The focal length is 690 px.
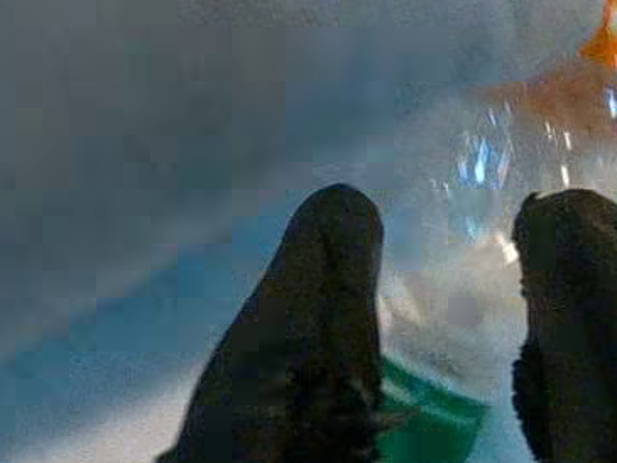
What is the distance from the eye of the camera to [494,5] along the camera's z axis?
106mm

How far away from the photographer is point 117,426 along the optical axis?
0.18 metres

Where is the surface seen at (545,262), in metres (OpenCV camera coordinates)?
(0.029, 0.004, 0.081)

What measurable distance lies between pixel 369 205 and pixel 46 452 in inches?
5.26

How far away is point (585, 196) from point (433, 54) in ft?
0.11

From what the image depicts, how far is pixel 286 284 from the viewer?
7.8 cm

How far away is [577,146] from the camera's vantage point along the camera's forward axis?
0.465ft

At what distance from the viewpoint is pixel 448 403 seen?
142 millimetres

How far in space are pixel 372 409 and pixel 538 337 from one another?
0.02 m

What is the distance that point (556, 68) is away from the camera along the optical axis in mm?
125

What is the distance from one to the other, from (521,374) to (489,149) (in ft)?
0.23

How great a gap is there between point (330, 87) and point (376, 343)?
4.0 centimetres

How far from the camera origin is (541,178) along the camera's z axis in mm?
144

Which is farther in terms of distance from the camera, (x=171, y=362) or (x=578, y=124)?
(x=171, y=362)

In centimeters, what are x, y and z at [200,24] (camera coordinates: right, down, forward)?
(-1.3, -2.6, 8.4)

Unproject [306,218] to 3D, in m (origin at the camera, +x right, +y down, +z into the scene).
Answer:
(0.000, -0.002, 0.091)

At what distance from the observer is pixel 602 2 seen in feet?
0.39

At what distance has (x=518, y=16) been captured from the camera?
11.1 centimetres
